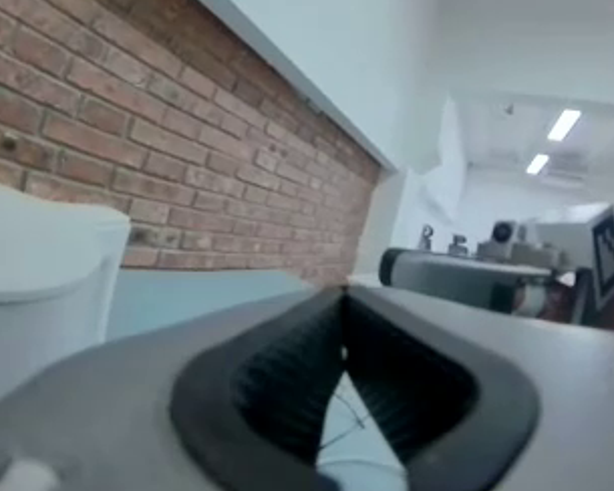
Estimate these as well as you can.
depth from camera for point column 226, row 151 852mm
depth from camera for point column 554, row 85 1438mm
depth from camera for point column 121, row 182 629mm
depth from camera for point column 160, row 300 652mm
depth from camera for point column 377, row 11 1020mm
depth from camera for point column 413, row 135 1818mm
